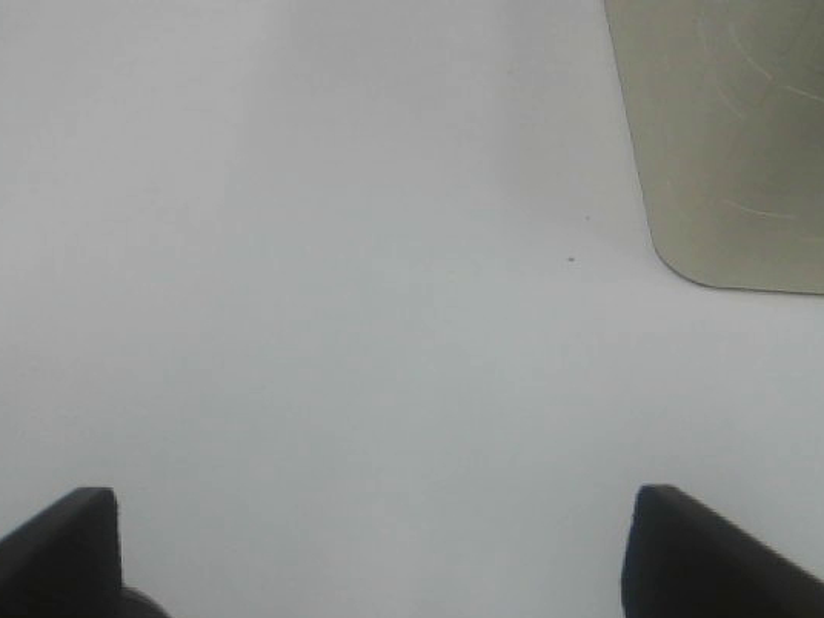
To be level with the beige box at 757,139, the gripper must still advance 23.9 centimeters.
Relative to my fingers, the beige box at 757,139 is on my right.
